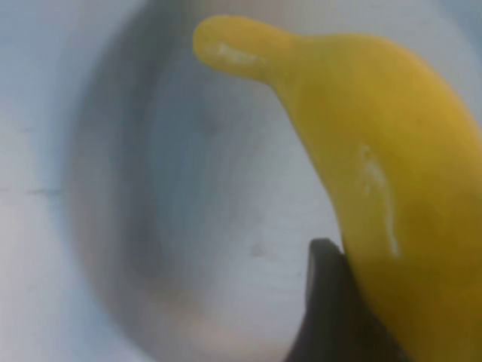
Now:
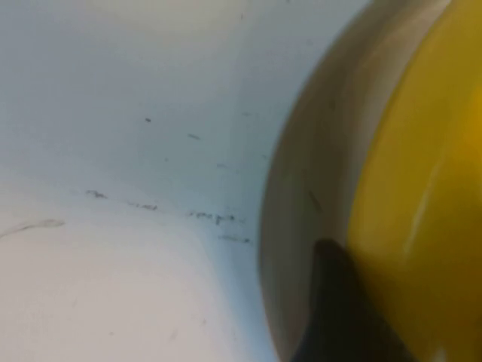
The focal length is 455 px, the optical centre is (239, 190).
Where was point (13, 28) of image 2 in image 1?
out of view
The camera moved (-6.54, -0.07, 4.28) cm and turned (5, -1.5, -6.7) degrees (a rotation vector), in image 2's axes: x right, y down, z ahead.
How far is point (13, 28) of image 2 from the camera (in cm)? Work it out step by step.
Match in image 1: out of view, so can't triangulate
Depth ~ 16.0 cm
